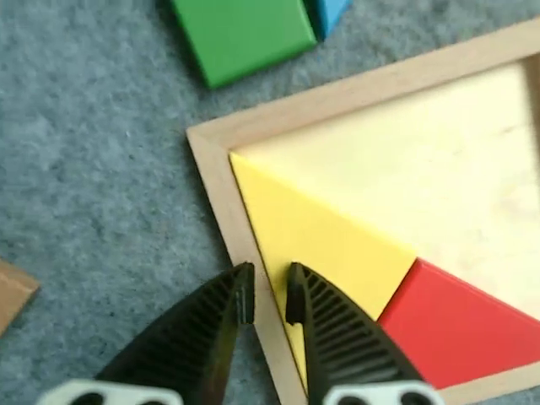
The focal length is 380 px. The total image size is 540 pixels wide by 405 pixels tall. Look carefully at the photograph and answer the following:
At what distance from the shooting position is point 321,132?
4.76 inches

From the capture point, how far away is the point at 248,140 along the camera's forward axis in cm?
11.6

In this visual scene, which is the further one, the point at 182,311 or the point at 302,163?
the point at 302,163

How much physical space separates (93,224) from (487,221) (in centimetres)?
13.2

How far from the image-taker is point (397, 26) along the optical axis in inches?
4.68

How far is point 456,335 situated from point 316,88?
3.73 inches

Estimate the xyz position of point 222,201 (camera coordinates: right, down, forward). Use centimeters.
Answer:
(-1.8, 0.0, 11.9)

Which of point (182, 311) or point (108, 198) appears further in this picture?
point (108, 198)

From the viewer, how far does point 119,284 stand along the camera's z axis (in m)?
0.132

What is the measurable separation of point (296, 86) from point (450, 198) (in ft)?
0.208

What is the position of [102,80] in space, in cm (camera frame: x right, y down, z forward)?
(-5.5, -3.8, 11.8)

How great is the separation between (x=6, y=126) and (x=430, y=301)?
0.147m

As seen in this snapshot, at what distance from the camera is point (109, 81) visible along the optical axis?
118 mm

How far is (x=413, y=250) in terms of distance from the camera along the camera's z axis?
12.8 centimetres

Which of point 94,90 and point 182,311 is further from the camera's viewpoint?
point 94,90

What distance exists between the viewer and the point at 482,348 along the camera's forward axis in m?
0.131

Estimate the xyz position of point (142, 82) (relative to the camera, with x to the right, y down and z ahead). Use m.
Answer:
(-0.043, -0.038, 0.119)

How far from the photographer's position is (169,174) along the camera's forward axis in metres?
0.125

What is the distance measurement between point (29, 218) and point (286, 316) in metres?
0.089

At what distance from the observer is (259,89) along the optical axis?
121mm

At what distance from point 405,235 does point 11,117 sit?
0.434 feet
